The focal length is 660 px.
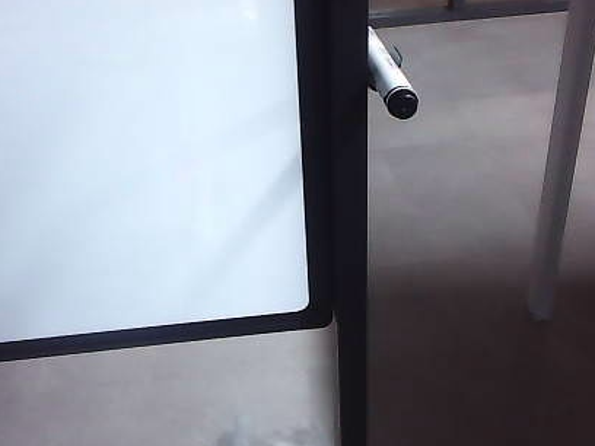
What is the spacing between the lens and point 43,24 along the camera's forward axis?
34.8cm

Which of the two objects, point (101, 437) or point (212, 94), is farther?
point (101, 437)

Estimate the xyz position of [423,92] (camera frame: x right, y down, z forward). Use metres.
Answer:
(0.473, -0.490, 2.486)

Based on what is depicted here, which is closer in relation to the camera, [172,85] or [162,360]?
[172,85]

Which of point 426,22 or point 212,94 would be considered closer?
point 212,94

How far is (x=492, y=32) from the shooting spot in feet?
9.77

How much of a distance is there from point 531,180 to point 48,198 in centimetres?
176.9

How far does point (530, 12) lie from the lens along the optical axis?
3.05 meters

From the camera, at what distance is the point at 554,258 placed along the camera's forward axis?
55.23 inches

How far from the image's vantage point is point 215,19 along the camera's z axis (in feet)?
1.18

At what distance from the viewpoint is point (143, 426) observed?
1350 millimetres

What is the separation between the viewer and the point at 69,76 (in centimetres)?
36.6

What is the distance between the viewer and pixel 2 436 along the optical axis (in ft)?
4.41

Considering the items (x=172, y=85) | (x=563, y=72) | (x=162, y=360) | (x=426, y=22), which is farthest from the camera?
(x=426, y=22)

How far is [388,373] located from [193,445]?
0.43 metres

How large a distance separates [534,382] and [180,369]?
75.4 centimetres

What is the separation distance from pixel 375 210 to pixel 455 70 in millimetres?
1045

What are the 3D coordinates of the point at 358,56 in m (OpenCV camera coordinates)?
(0.033, -0.091, 0.361)

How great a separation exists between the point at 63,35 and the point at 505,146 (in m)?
1.95

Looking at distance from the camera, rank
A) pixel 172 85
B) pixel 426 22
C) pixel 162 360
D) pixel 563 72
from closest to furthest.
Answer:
pixel 172 85 → pixel 563 72 → pixel 162 360 → pixel 426 22

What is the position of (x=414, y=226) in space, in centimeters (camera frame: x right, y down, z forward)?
(31.8, 1.0, 180.6)

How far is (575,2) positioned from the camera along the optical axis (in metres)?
1.08

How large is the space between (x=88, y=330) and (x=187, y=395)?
0.99m
